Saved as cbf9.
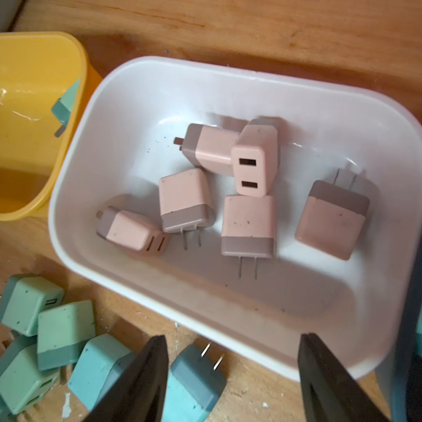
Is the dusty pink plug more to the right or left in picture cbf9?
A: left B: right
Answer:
A
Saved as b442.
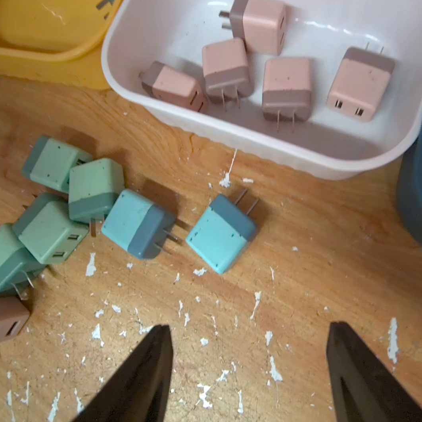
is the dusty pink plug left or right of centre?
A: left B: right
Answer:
B
